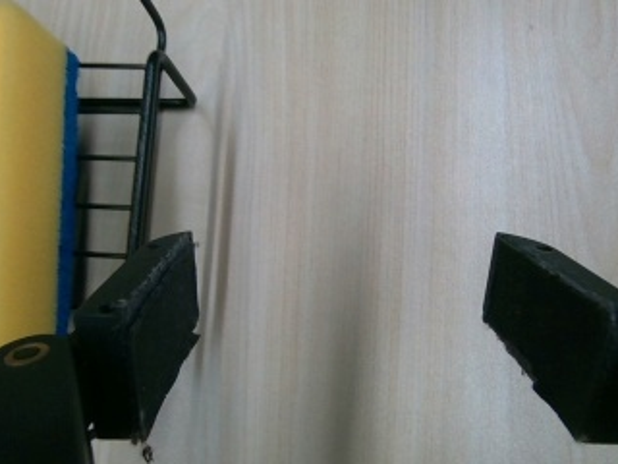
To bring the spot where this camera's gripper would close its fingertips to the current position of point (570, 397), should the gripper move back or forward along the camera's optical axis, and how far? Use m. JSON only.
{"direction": "back", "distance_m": 0.042}

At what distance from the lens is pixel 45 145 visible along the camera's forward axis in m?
0.131

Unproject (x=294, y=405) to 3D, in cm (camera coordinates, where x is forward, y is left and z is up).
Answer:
(16.4, 0.6, -6.8)

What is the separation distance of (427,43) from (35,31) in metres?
0.146

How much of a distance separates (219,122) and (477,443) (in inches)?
6.53

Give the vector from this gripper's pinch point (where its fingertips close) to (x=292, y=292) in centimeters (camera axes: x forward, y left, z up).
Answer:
(5.6, 1.5, -1.7)

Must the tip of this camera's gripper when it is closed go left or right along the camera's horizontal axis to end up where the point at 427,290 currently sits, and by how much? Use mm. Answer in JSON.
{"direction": "right", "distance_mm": 38}

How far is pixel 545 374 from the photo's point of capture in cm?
7.8

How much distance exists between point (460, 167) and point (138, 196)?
0.407ft

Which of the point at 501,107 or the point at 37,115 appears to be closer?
the point at 37,115

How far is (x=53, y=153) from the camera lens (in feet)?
0.442

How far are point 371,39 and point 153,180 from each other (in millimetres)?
113

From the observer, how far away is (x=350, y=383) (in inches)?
6.46

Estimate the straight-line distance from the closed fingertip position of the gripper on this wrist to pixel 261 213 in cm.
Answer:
7.0

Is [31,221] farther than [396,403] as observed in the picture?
No

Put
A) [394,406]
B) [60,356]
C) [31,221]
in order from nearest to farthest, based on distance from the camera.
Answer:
[60,356] → [31,221] → [394,406]

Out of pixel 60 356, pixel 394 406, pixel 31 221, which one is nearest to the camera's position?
pixel 60 356

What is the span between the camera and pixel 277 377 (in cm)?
16.6

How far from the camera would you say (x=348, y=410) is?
0.163 meters

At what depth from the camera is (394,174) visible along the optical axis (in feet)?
0.570

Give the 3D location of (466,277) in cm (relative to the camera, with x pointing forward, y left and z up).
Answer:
(16.6, -6.2, -1.8)

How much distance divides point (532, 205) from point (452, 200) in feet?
0.102

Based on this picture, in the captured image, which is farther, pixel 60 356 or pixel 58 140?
pixel 58 140

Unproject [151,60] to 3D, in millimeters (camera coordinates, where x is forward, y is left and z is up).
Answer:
(140, 53, 57)

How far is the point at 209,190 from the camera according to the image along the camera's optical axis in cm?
17.8

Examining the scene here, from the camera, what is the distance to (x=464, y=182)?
0.171 meters

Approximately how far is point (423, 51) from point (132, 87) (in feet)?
0.424
